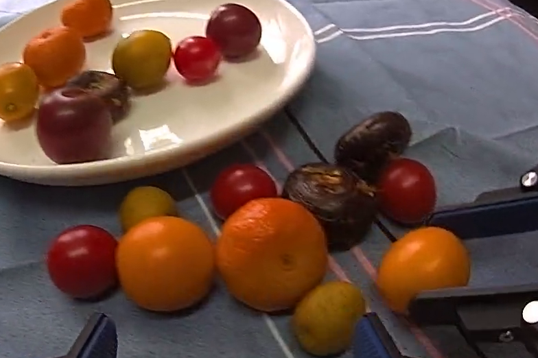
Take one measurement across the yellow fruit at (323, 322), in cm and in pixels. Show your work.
Physical size ≈ 2.8 cm
Edges: (309, 353), (343, 282)
Size in pixels = √((343 − 309)² + (353 − 282)²) = 79 px
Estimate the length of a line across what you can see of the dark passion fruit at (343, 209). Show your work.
Physical size ≈ 4.3 cm
Edges: (304, 164), (365, 235)
Size in pixels = √((365 − 304)² + (235 − 164)²) = 94 px
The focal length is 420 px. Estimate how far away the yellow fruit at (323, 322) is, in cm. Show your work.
Distance from the camera = focal length × physical size ÷ size in pixels = 420 × 2.8 ÷ 79 = 14.9 cm
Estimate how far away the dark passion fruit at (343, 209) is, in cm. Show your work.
Distance from the camera = focal length × physical size ÷ size in pixels = 420 × 4.3 ÷ 94 = 19.2 cm
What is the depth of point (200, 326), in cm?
16.3
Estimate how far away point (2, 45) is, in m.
0.283
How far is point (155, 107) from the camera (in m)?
0.248
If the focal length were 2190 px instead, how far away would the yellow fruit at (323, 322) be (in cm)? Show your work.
Distance from the camera = focal length × physical size ÷ size in pixels = 2190 × 2.8 ÷ 79 = 77.6 cm
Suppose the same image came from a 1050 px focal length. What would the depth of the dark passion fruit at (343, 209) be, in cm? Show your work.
Distance from the camera = focal length × physical size ÷ size in pixels = 1050 × 4.3 ÷ 94 = 48.0 cm
